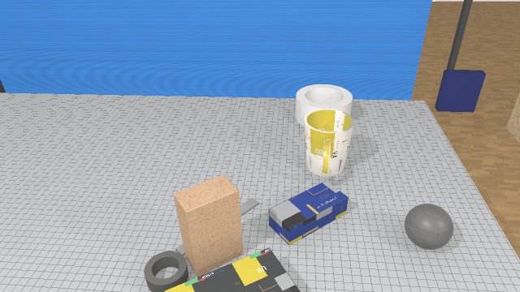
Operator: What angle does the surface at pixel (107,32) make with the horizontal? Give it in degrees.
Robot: 90°.
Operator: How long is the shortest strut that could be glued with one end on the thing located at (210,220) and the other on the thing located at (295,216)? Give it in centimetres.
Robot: 5.5 centimeters.
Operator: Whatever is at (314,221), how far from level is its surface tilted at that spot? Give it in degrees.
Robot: 89°.
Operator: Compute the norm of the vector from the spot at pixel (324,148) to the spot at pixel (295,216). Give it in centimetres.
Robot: 11.6 centimeters.
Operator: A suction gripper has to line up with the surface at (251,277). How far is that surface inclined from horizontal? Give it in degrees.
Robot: 0°.
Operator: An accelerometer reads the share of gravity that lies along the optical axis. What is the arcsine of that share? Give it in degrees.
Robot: 33°.
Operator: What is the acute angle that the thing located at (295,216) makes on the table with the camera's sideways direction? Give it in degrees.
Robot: 34°.
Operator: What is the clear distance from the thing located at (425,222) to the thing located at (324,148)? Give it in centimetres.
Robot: 12.1 centimeters.
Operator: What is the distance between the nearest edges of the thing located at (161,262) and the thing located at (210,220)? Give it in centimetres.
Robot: 0.5 centimeters.
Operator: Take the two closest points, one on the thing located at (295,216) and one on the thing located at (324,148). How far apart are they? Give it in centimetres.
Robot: 0.8 centimeters.
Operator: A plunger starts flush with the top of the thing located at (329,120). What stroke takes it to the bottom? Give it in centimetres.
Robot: 8.4 centimeters.
